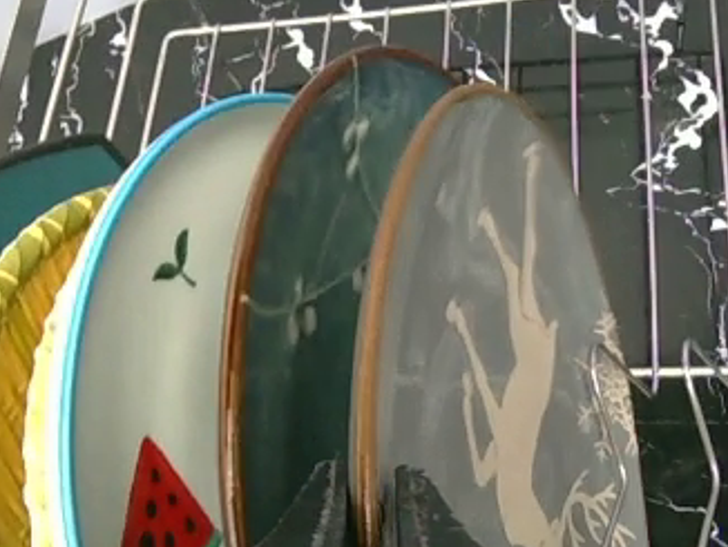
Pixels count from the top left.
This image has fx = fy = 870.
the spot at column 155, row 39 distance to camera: 51.1 cm
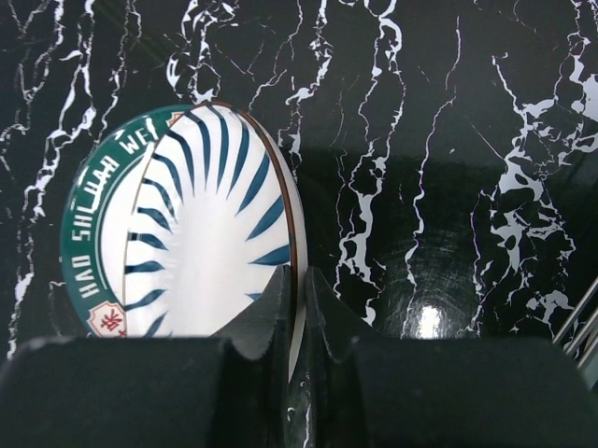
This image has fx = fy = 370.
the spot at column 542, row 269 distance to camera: 23.6 cm
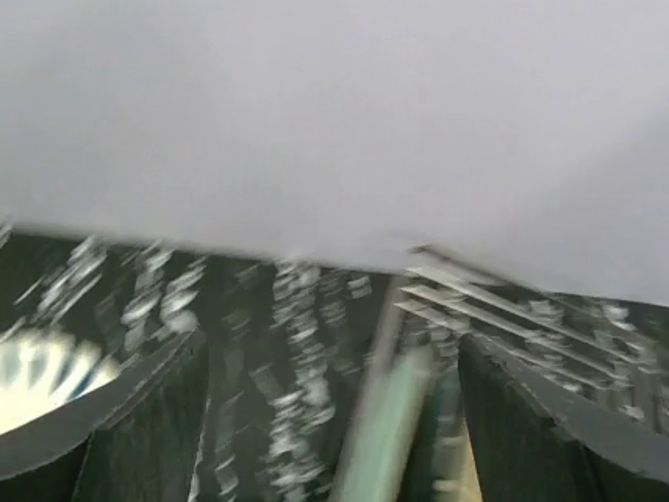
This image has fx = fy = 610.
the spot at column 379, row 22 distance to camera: 52.0 cm
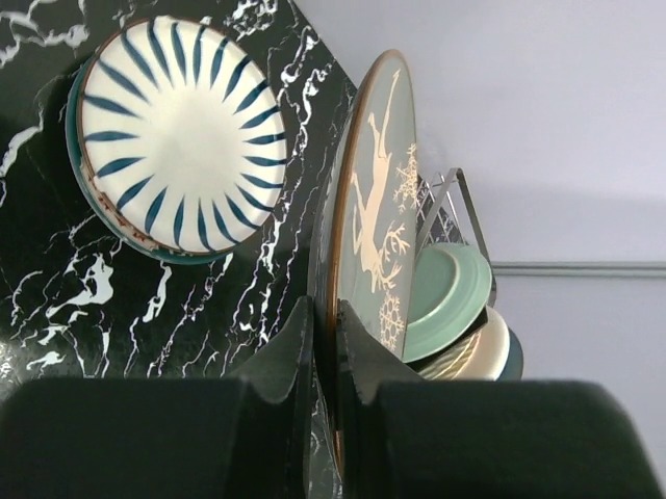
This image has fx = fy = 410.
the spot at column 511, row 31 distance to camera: 47.2 cm
